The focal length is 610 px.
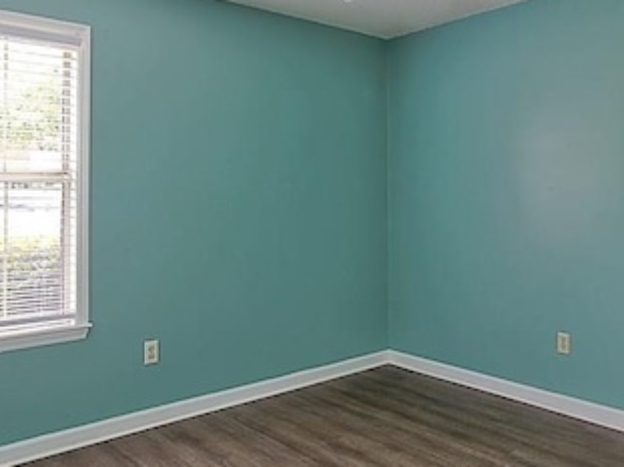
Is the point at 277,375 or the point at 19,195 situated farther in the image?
the point at 277,375

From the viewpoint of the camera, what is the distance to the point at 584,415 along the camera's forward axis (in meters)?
3.51

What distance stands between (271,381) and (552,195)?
82.9 inches

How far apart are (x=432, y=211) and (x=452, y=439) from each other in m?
1.62

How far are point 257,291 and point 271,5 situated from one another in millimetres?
1813

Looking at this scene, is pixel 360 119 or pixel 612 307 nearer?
pixel 612 307

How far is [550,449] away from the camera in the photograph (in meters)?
3.12

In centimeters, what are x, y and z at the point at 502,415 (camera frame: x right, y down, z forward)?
(111, 105, 358)

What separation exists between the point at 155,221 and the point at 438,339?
2.14 m

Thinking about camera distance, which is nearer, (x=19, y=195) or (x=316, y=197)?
(x=19, y=195)

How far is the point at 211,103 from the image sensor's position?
359 cm

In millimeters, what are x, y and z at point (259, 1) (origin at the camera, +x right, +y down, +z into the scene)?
(-319, -1435, 3636)

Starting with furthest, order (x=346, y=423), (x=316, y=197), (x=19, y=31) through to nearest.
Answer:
(x=316, y=197)
(x=346, y=423)
(x=19, y=31)

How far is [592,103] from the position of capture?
3.38m

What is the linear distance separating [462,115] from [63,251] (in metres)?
2.63

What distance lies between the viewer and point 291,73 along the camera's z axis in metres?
3.97

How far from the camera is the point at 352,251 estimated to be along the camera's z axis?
173 inches

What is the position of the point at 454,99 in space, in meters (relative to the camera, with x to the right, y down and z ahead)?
(0.98, -0.93, 4.10)

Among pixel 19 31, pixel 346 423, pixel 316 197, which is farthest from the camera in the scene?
pixel 316 197

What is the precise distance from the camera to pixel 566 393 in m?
3.59

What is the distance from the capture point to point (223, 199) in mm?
3688

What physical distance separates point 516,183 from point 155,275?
226 cm

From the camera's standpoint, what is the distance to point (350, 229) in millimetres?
4368
